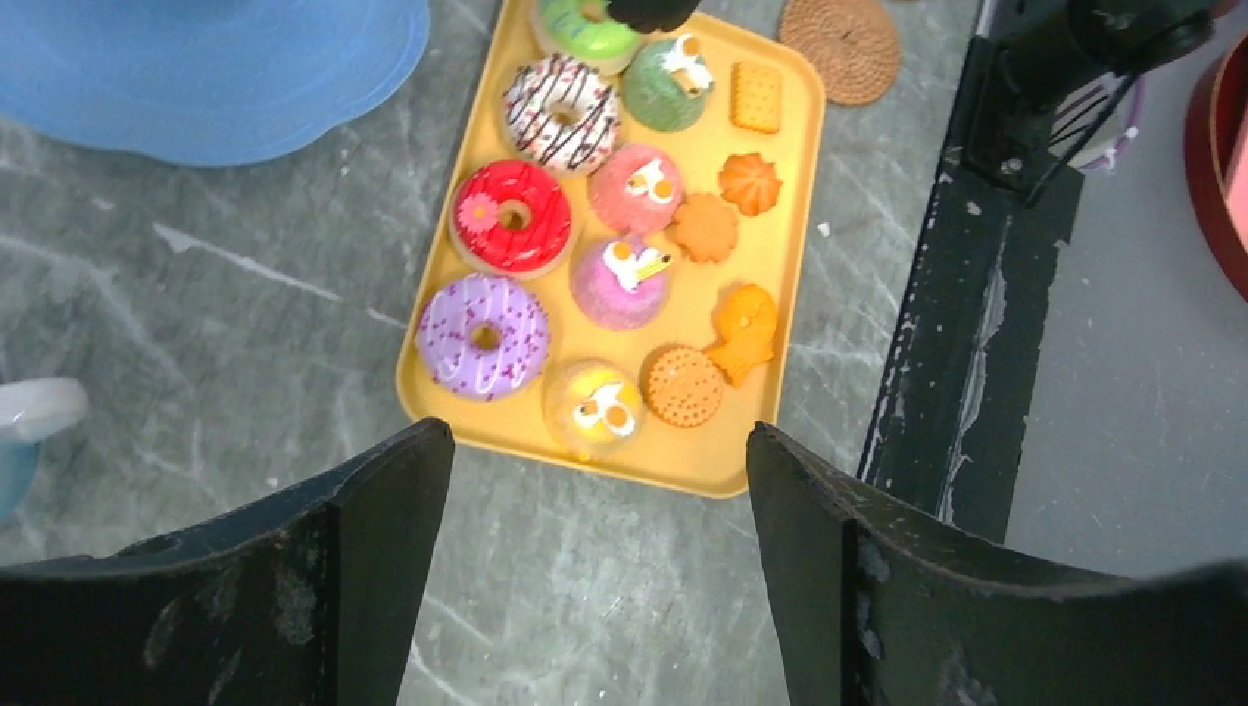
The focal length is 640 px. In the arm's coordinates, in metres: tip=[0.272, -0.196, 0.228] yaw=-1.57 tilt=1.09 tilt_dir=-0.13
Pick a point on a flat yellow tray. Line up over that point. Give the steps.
Flat yellow tray: at (721, 455)
Going straight down, the gripper lands at: (518, 455)
Offset right in the image ≈ 0.123 m
Offset up in the image ≈ 0.002 m
Image right, in the arm's axes = (cos(yaw), sin(yaw)) = (cos(-1.57), sin(-1.57)) = (0.001, -1.000)
Image up, in the arm's axes = (-sin(yaw), cos(yaw)) = (1.000, 0.001)
Move = offset right × image right + offset up × image up = 0.123 × (0.001, -1.000) + 0.002 × (1.000, 0.001) = (0.002, -0.123) m
Target = tip + move = (0.272, -0.196) + (0.002, -0.123) = (0.274, -0.319) m
Length of the move = √(0.002² + (-0.123)²) = 0.123 m
Lined up before moving (within 0.02 m)? 0.123 ≥ 0.02, so no
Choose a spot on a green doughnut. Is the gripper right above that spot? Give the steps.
Green doughnut: at (574, 30)
Going straight down, the gripper lands at: (518, 455)
Offset right in the image ≈ 0.019 m
Offset up in the image ≈ 0.246 m
Image right, in the arm's axes = (cos(yaw), sin(yaw)) = (cos(-1.57), sin(-1.57)) = (0.001, -1.000)
Image up, in the arm's axes = (-sin(yaw), cos(yaw)) = (1.000, 0.001)
Move = offset right × image right + offset up × image up = 0.019 × (0.001, -1.000) + 0.246 × (1.000, 0.001) = (0.246, -0.019) m
Target = tip + move = (0.272, -0.196) + (0.246, -0.019) = (0.518, -0.215) m
Length of the move = √(0.246² + (-0.019)²) = 0.247 m
Lined up (within 0.02 m)? 0.247 ≥ 0.02, so no
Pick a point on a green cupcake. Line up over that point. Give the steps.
Green cupcake: at (665, 80)
Going straight down, the gripper lands at: (518, 455)
Offset right in the image ≈ 0.076 m
Offset up in the image ≈ 0.224 m
Image right, in the arm's axes = (cos(yaw), sin(yaw)) = (cos(-1.57), sin(-1.57)) = (0.001, -1.000)
Image up, in the arm's axes = (-sin(yaw), cos(yaw)) = (1.000, 0.001)
Move = offset right × image right + offset up × image up = 0.076 × (0.001, -1.000) + 0.224 × (1.000, 0.001) = (0.224, -0.076) m
Target = tip + move = (0.272, -0.196) + (0.224, -0.076) = (0.496, -0.272) m
Length of the move = √(0.224² + (-0.076)²) = 0.237 m
Lined up before moving (within 0.02 m)? 0.237 ≥ 0.02, so no
